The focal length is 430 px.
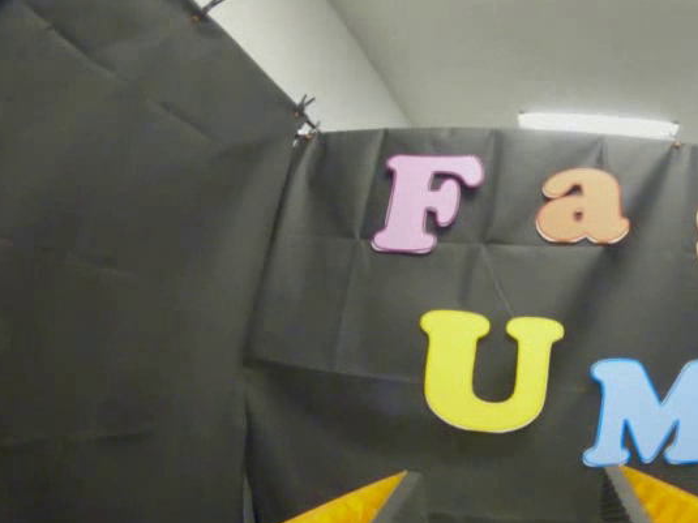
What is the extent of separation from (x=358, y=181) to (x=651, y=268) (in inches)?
36.54

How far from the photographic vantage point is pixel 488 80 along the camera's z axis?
2.834 meters

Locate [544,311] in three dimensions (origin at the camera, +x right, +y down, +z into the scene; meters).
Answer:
(0.476, 0.140, 0.933)

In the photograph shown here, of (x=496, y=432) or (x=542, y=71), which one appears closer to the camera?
(x=496, y=432)

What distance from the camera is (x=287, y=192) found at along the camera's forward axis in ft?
4.611

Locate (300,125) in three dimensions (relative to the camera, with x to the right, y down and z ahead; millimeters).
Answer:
(-213, -555, 1479)

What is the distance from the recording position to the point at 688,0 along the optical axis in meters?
1.359

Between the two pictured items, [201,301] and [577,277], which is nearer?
[577,277]

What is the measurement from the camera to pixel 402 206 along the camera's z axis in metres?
1.228

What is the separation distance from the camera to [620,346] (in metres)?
0.814

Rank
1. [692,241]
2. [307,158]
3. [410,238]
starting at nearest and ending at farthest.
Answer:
[692,241] → [410,238] → [307,158]

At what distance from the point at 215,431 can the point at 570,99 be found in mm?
3279

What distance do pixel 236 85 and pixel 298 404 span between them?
105.8 cm

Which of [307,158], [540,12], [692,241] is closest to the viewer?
[692,241]

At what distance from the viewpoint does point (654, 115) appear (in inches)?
95.96

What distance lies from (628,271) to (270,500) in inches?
50.87

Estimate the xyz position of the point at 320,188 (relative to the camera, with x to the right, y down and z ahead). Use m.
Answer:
(-0.106, -0.271, 1.384)

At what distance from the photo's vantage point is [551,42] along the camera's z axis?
7.291 ft

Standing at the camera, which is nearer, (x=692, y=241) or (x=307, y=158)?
(x=692, y=241)

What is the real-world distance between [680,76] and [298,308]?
2933 millimetres

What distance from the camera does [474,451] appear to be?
2.947ft

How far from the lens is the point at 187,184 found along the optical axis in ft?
3.425

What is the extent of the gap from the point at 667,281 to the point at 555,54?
7.744ft
